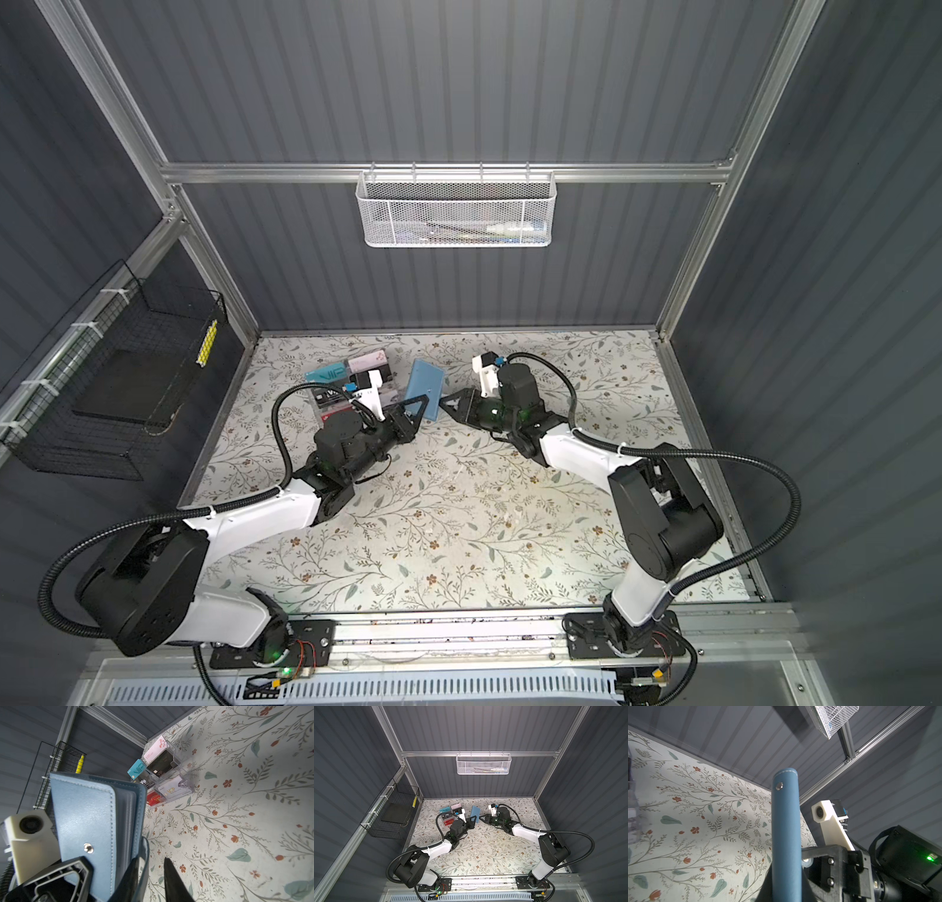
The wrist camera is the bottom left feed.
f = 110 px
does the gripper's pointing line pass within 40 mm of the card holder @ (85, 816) No
